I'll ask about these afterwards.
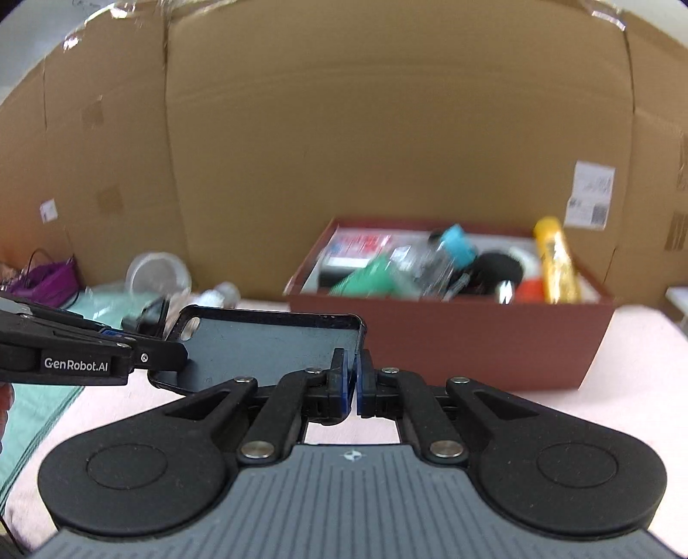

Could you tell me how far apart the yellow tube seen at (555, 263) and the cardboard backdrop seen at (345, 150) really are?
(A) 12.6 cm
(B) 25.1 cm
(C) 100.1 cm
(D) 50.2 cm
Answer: B
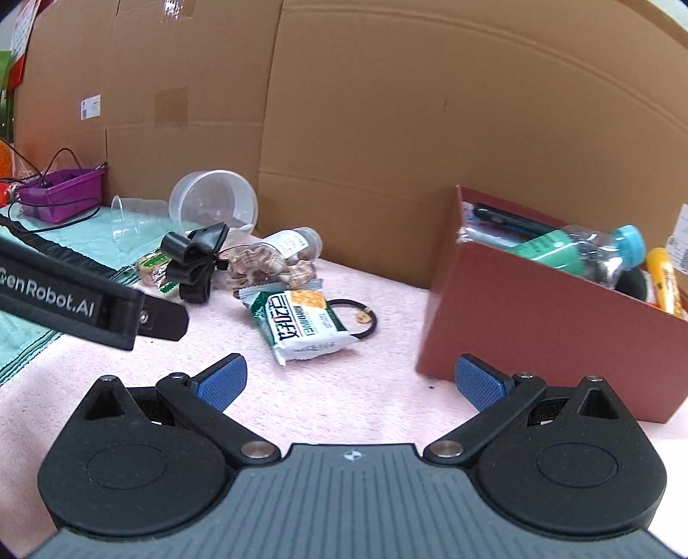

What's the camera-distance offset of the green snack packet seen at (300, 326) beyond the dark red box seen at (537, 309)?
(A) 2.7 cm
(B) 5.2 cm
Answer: B
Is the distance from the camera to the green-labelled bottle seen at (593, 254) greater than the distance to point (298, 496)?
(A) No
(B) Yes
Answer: B
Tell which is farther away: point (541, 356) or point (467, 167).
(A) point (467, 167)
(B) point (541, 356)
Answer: A
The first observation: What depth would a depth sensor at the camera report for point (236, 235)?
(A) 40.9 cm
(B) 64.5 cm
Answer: A
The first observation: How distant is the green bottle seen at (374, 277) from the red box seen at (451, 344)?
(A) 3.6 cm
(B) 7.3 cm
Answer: B
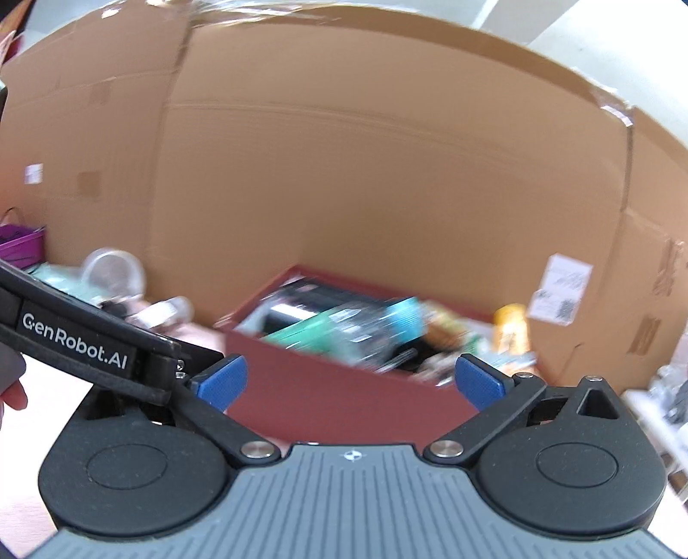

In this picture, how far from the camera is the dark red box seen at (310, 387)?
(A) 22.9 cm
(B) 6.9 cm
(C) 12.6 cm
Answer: A
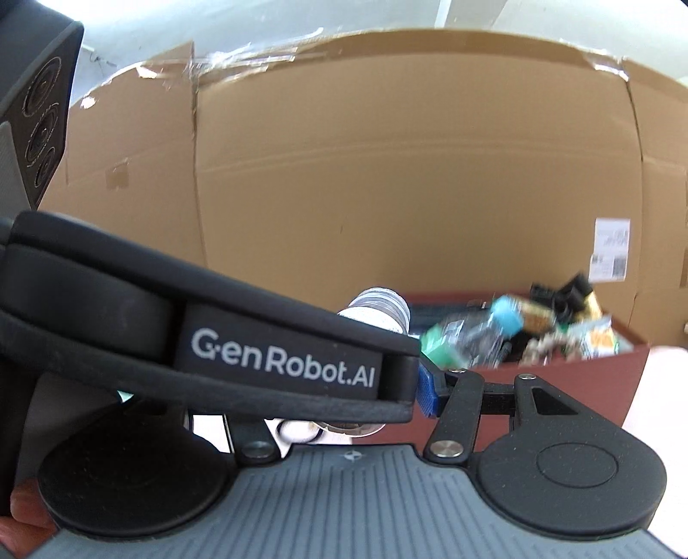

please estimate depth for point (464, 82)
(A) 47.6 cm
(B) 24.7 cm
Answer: B
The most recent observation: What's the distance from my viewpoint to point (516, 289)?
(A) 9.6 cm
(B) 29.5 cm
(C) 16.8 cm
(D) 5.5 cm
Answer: B
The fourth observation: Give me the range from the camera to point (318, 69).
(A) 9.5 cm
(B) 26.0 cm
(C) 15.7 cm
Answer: B
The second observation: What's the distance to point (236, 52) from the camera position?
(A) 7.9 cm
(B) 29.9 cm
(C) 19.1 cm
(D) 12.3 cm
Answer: B
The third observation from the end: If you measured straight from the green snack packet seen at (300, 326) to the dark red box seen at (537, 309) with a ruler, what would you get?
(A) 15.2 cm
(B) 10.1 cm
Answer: A
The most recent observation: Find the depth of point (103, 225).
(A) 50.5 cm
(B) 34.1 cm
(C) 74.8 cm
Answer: B
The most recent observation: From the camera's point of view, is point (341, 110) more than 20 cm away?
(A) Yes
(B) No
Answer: A
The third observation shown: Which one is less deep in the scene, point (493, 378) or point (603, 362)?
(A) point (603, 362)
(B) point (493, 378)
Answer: B
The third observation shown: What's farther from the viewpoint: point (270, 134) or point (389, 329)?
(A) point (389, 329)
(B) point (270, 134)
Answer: B
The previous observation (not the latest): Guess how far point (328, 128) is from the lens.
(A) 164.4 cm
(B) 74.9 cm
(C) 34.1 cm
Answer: C
